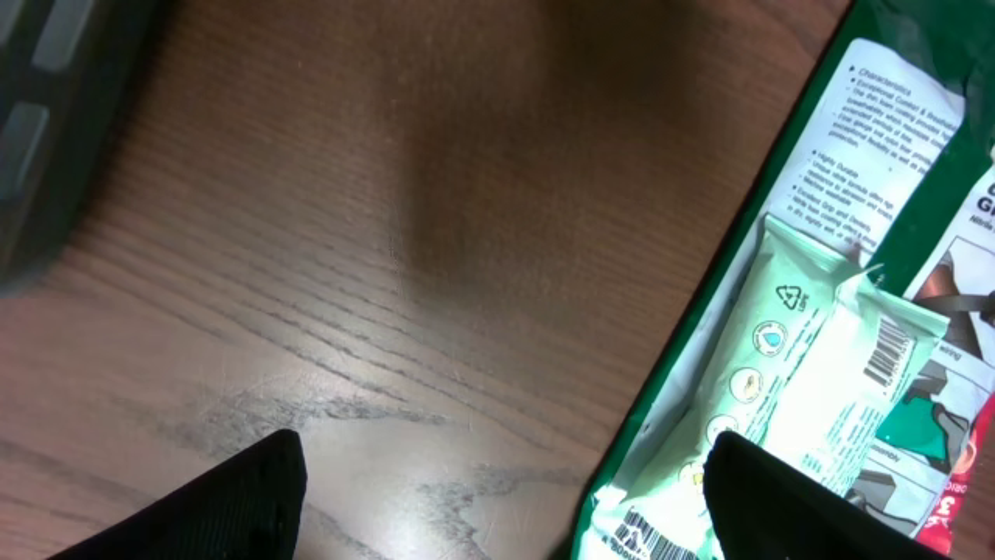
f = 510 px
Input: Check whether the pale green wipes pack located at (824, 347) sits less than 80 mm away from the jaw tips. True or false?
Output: False
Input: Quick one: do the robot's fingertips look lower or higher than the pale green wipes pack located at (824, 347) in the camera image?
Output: Lower
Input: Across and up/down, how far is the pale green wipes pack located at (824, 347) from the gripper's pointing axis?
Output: Right 119 mm, down 30 mm
